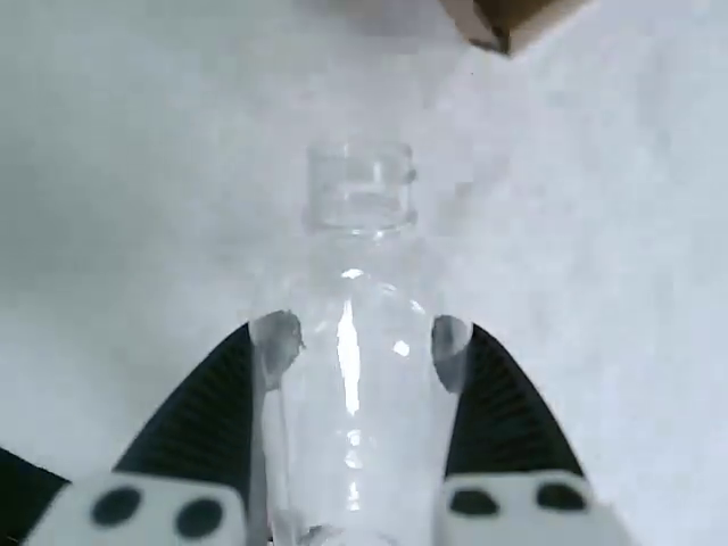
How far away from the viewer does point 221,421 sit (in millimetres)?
95

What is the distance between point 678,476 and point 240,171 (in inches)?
9.14

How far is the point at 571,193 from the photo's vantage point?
0.187 m

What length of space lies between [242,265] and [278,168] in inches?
1.56

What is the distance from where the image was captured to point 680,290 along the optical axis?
20.2 cm

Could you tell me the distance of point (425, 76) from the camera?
0.173 m

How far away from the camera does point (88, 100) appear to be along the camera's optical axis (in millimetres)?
174

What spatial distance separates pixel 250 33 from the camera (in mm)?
166

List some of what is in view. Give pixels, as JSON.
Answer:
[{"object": "clear bottle", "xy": [355, 296]}]

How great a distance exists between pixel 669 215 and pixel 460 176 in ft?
0.263

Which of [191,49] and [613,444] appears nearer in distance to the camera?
[191,49]

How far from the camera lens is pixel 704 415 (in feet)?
0.730

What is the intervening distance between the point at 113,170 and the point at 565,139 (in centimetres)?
15.9

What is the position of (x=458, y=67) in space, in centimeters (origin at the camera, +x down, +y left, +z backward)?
(-6.9, -2.8, -17.2)

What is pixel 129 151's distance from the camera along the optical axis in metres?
0.179

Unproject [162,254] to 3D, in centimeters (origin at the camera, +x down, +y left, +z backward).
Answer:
(-0.7, 8.0, -19.3)
